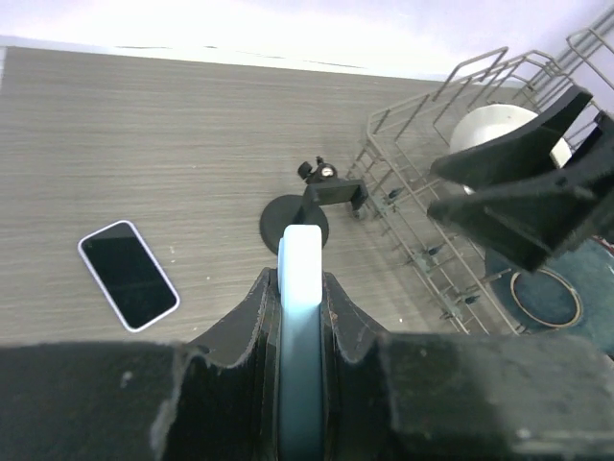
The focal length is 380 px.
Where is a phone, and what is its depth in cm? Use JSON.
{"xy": [137, 288], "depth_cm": 50.3}
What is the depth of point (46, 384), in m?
0.031
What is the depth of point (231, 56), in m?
0.730
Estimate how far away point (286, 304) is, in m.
0.108
